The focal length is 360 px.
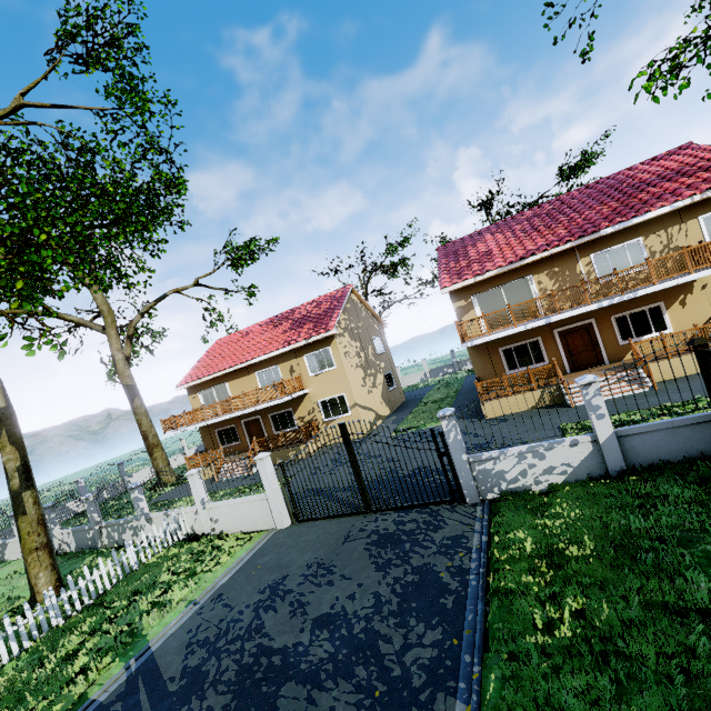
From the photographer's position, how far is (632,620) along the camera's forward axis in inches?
194

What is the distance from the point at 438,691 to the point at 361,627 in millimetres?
1876

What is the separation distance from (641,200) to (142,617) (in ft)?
77.9

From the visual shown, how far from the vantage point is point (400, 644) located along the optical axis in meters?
5.67

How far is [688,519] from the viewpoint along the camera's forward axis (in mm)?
6086

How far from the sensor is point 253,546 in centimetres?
1102

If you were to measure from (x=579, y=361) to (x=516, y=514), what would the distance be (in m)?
12.1

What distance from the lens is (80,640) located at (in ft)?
28.1

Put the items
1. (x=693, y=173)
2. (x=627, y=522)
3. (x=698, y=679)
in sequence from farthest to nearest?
1. (x=693, y=173)
2. (x=627, y=522)
3. (x=698, y=679)

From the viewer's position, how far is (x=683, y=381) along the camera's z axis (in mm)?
13469

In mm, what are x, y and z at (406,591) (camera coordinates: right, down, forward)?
(975, 4552, 6855)

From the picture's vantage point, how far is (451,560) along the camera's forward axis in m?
7.36

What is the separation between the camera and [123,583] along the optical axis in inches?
425

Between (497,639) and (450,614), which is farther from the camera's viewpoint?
(450,614)

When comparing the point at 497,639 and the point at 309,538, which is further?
the point at 309,538

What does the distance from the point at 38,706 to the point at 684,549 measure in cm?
1182

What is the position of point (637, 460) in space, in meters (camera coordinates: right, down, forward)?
(6.42, 2.39, 8.11)

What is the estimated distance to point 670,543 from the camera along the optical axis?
18.6 feet

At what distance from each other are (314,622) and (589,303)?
1443 cm

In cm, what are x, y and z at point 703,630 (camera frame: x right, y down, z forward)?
(426, 336, 434)

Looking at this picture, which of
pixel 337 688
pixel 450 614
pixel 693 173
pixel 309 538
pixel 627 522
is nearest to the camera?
pixel 337 688

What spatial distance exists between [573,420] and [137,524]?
1776 cm

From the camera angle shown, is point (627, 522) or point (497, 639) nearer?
point (497, 639)
